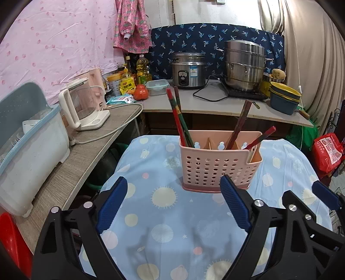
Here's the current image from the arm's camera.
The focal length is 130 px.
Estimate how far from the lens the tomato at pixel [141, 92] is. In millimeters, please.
750
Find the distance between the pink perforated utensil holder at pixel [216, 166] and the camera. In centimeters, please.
25.8
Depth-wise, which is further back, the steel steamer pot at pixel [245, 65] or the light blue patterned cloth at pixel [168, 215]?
steel steamer pot
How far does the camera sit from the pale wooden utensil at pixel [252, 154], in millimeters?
282
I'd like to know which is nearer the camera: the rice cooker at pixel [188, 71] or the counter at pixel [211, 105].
counter
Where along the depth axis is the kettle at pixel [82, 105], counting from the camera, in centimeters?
56.3
